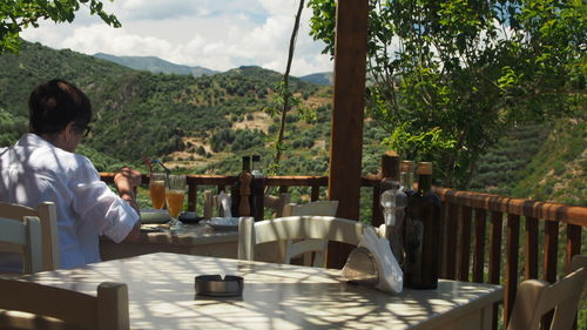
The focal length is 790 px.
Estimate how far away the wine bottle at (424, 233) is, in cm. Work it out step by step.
Endpoints: (422, 161), (422, 289)
Physical size ≈ 29.7 cm
Apparent size = 289 - 161 = 128 px
Depth = focal length · physical size / apparent size = 790 · 29.7 / 128 = 183.3 cm
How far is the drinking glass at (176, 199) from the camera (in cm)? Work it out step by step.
Endpoints: (175, 174), (172, 230)
Physical size ≈ 23.3 cm
Apparent size = √((175 - 172)² + (230 - 174)²) = 56 px
Depth = focal length · physical size / apparent size = 790 · 23.3 / 56 = 328.7 cm
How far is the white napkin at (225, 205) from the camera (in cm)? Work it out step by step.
Endpoints: (223, 190), (225, 217)
Physical size ≈ 11.6 cm
Apparent size = √((225 - 223)² + (217 - 190)²) = 27 px
Depth = focal length · physical size / apparent size = 790 · 11.6 / 27 = 339.4 cm
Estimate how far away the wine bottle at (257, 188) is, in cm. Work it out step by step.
Endpoints: (258, 154), (258, 220)
Physical size ≈ 28.6 cm
Apparent size = 220 - 154 = 66 px
Depth = focal length · physical size / apparent size = 790 · 28.6 / 66 = 342.3 cm
